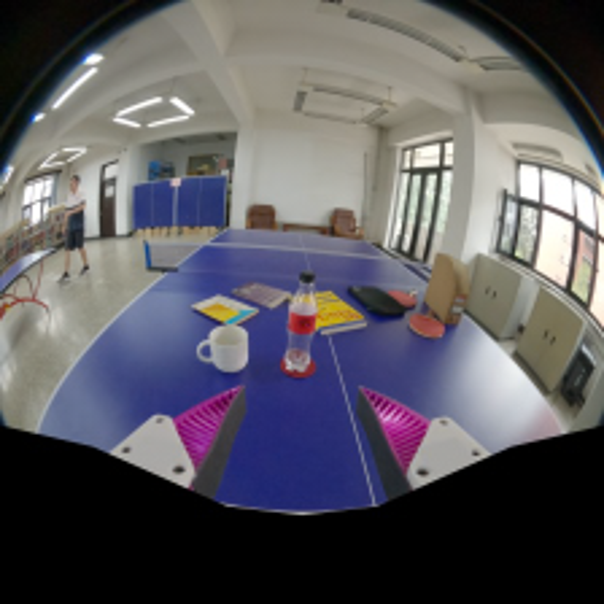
Between pixel (225, 354) and pixel (465, 195), the one that comes first in depth is pixel (225, 354).
Measured from the camera, pixel (435, 346) is 70.0 cm away.
The depth of pixel (470, 400) is 46.0 cm.
The photo places pixel (432, 260) at a depth of 416.0 cm.
From the lens, pixel (270, 171) is about 550.3 cm away.
The segment joining pixel (225, 354) and pixel (432, 260) has a length of 470.3 cm.
Pixel (244, 424) has a depth from the camera of 39.4 cm.
